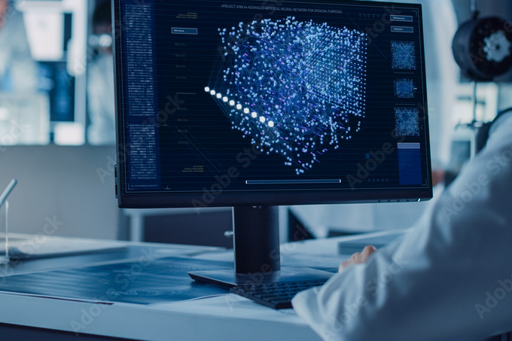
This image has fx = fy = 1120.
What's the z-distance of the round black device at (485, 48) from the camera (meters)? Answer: Roughly 2.310 m from the viewpoint.
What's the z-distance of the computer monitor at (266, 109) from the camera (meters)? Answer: Roughly 1.830 m from the viewpoint.
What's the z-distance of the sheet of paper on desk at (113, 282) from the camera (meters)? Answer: Roughly 1.800 m from the viewpoint.
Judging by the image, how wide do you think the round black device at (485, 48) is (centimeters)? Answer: I'd say 13.8 cm.
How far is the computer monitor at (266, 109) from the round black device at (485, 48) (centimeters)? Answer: Straight line: 66.1 cm.
